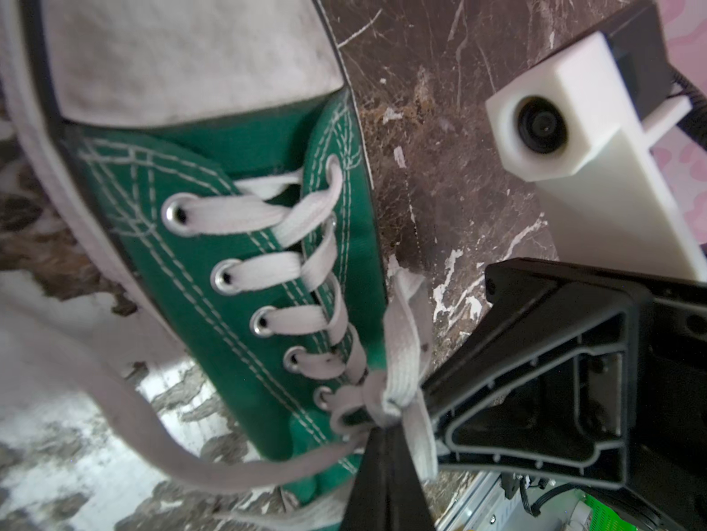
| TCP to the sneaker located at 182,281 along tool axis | 0.2 inches. |
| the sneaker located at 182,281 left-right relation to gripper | Left. |
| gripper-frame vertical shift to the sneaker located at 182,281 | 2.0 inches up. |
